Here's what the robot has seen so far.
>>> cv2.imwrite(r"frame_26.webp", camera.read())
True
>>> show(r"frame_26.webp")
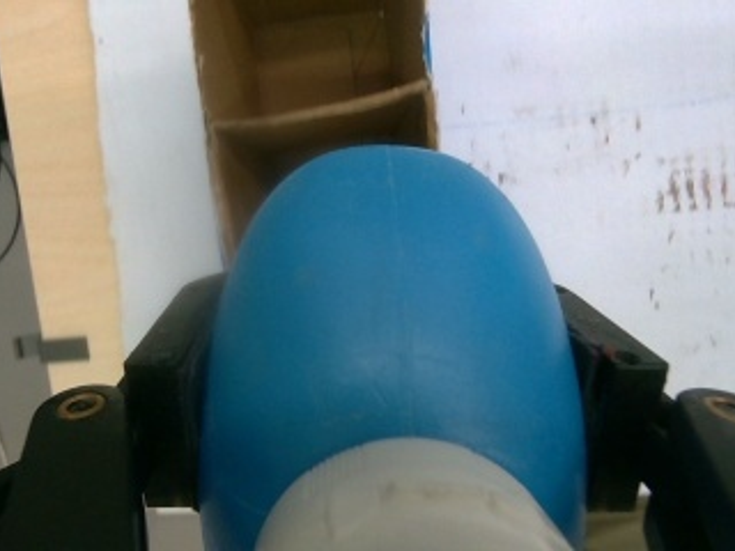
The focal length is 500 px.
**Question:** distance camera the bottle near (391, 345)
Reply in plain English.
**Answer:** I'd say 2.7 inches.

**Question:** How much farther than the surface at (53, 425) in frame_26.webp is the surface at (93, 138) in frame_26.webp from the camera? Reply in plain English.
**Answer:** 13.0 inches farther.

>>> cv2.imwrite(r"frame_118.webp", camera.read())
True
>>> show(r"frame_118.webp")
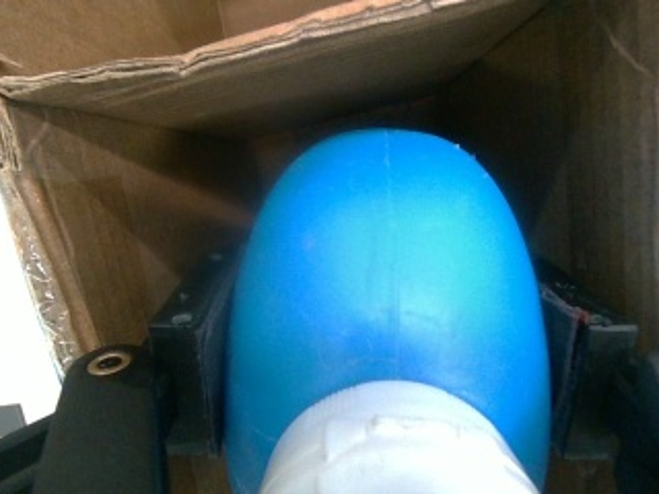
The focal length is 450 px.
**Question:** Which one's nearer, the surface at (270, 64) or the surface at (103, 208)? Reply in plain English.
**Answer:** Pretty sure it's the surface at (270, 64).

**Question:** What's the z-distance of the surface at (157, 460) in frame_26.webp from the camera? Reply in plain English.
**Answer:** Estimated at 2.9 inches.

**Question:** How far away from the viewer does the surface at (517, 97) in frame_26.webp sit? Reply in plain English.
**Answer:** That's 14.8 inches.

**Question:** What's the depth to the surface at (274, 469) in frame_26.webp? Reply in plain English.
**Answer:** Somewhere near 2.6 inches.

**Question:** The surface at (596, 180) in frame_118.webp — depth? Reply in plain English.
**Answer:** Roughly 3.4 inches.

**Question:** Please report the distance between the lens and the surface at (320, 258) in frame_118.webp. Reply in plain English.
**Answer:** It's 2.8 inches away.

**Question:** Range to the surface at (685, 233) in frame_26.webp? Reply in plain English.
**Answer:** About 15.3 inches.

